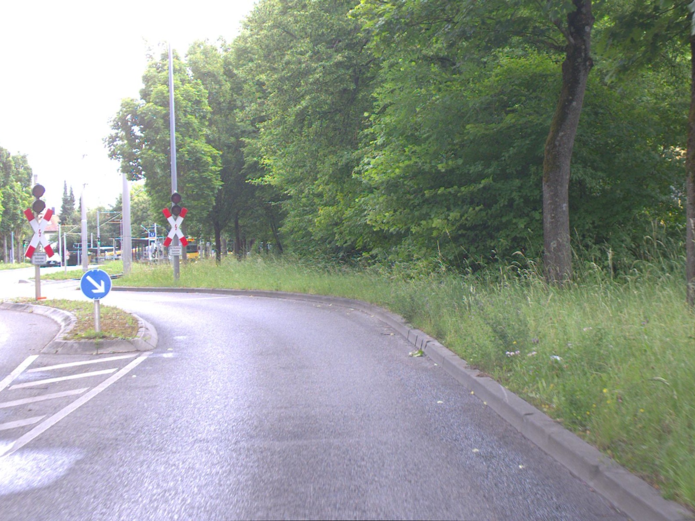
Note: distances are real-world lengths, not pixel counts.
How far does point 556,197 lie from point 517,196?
2.51 feet

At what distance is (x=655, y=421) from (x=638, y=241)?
15.2 metres

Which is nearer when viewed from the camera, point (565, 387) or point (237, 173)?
point (565, 387)

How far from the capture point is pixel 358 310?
1053 inches

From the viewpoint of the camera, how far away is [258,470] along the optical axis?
9.33 meters

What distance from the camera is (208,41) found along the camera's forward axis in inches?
2542

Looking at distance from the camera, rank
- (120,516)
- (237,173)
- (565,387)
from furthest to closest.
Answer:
(237,173)
(565,387)
(120,516)

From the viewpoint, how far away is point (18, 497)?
27.9 ft

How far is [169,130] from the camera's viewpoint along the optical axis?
53.5 m

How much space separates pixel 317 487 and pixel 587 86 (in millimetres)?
15399

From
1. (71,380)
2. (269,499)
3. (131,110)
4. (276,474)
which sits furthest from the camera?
(131,110)

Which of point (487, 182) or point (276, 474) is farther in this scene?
point (487, 182)

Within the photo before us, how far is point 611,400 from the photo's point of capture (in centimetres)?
1079

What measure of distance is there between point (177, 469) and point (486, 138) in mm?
15776

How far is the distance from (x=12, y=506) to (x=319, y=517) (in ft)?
6.00

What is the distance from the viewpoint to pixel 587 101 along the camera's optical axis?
2315cm

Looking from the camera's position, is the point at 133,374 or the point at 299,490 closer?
the point at 299,490

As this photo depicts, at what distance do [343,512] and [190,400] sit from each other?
5.48 metres

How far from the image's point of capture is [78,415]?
1240 centimetres

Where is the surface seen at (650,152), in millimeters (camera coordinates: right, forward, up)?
(4911, 24143, 1749)

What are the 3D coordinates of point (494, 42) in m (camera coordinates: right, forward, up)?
(2.68, 27.16, 3.96)

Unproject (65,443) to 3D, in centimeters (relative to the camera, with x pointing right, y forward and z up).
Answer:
(-204, 1077, -131)

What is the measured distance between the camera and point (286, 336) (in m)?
21.2
